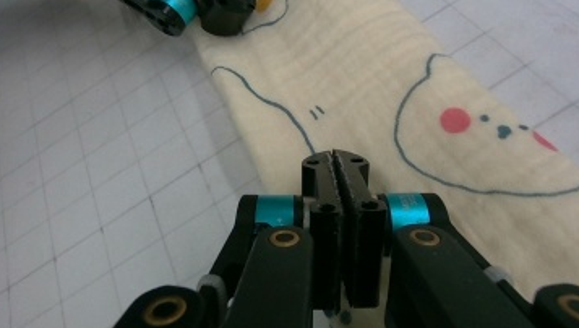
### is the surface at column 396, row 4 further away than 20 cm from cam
no

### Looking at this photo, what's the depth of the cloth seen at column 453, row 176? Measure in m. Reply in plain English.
The cloth seen at column 453, row 176 sits 0.098 m from the camera.

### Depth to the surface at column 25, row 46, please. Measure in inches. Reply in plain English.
Along the camera's viewing axis, the surface at column 25, row 46 is 8.6 in out.

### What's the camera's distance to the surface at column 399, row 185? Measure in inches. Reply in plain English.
Looking through the camera, the surface at column 399, row 185 is about 3.7 in away.

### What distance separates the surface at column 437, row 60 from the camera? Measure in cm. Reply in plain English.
In this image, the depth of the surface at column 437, row 60 is roughly 11.2 cm.

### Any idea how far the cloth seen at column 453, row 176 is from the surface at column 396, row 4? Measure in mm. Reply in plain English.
The surface at column 396, row 4 lies at a distance from the cloth seen at column 453, row 176 of about 67 mm.

